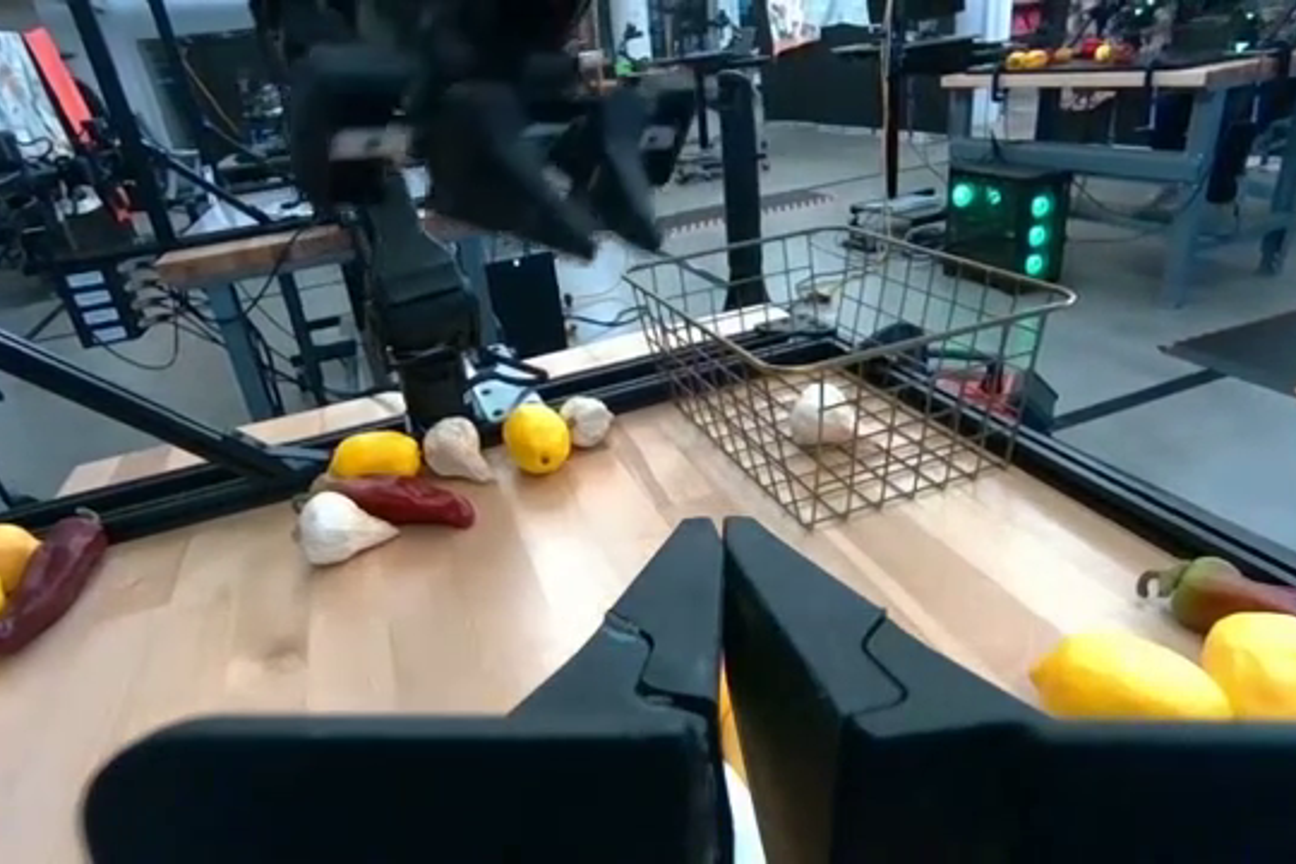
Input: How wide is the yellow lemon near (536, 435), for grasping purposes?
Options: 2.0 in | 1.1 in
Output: 2.0 in
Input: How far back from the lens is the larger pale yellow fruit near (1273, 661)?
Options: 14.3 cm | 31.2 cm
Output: 31.2 cm
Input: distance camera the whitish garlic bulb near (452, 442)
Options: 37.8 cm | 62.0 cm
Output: 62.0 cm
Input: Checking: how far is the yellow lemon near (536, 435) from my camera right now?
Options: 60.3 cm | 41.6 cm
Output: 60.3 cm
